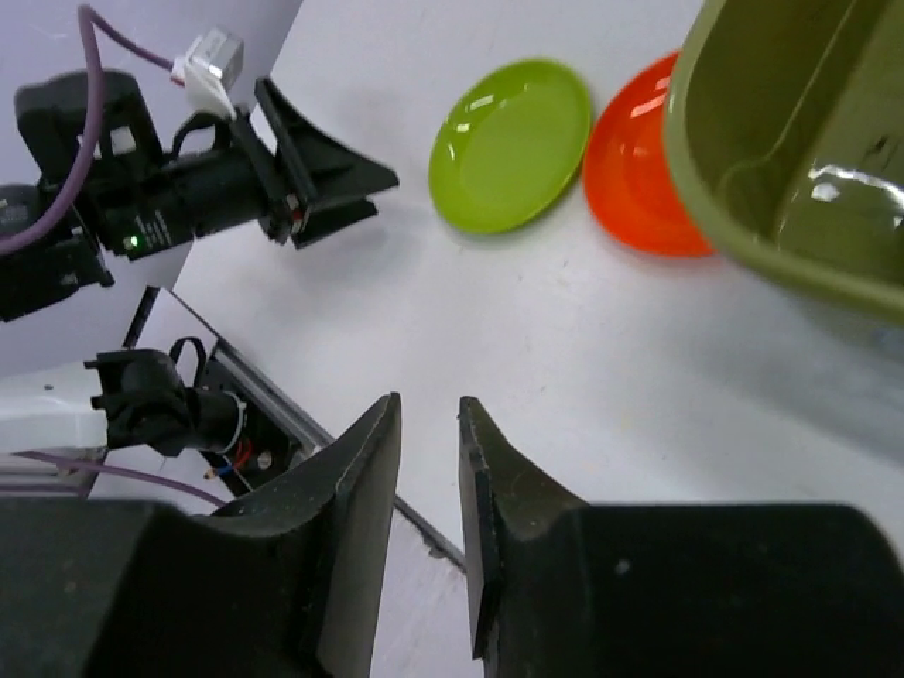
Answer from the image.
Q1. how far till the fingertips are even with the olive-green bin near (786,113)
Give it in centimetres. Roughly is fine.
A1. approx. 17 cm

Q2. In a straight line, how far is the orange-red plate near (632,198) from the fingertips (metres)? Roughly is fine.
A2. approx. 0.28 m

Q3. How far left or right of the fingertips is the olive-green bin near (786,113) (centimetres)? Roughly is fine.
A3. 17 cm to the right

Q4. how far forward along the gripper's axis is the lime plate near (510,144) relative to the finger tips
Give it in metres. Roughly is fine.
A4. approx. 0.33 m

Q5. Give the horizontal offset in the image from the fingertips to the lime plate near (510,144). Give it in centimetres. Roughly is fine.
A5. 5 cm to the right

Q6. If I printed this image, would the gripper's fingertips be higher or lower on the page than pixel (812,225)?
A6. lower

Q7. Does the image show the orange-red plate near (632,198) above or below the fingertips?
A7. above

